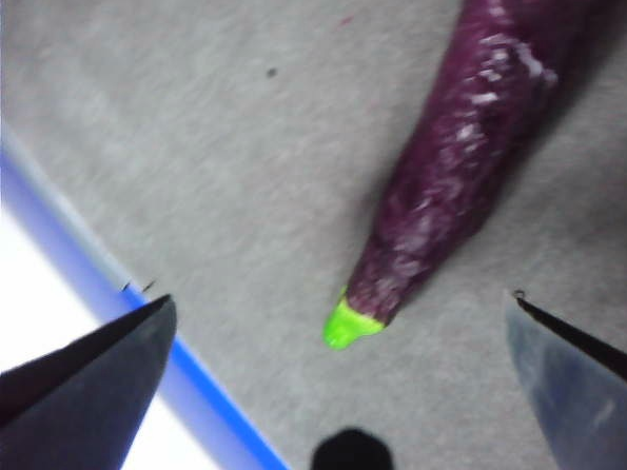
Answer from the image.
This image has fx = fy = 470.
**What's the tool-frame vertical offset between the gripper's line and the eggplant?
[A] up: 76 mm
[B] down: 76 mm**
[A]

**What's the approach-axis offset to the eggplant from the fingertips?
[A] 22 mm
[B] 74 mm
[C] 137 mm
[D] 40 mm**
[A]

**can u tell if the eggplant is left or right of gripper
[A] left
[B] right**
[B]

